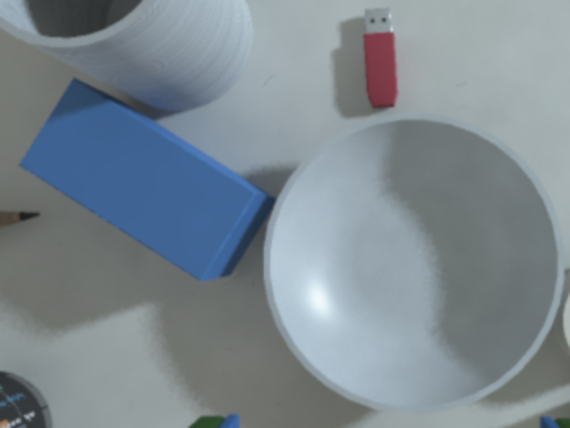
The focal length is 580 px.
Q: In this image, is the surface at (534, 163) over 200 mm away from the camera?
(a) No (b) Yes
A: b
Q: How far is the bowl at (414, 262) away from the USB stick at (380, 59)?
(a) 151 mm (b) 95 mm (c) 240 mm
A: b
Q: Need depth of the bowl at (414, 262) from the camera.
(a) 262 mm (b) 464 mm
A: a
